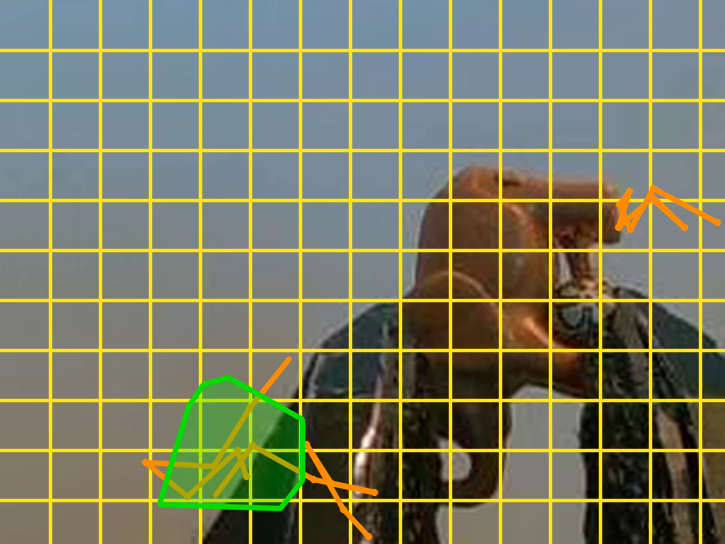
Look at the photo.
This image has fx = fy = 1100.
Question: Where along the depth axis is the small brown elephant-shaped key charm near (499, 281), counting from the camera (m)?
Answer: 0.109 m.

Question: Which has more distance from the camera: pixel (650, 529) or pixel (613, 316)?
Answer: Pixel (613, 316).

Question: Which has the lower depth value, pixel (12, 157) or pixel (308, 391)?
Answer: Pixel (308, 391).

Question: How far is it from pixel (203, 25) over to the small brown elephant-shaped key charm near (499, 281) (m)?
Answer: 0.193 m.

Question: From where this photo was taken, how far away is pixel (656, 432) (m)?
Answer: 0.087 m.

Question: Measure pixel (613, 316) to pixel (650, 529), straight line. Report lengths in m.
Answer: 0.025 m.

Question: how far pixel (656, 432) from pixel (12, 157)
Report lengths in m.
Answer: 0.226 m.

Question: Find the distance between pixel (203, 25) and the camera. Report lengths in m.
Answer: 0.282 m.

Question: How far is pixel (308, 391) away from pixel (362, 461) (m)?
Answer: 0.011 m.

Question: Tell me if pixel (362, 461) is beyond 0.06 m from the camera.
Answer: Yes.

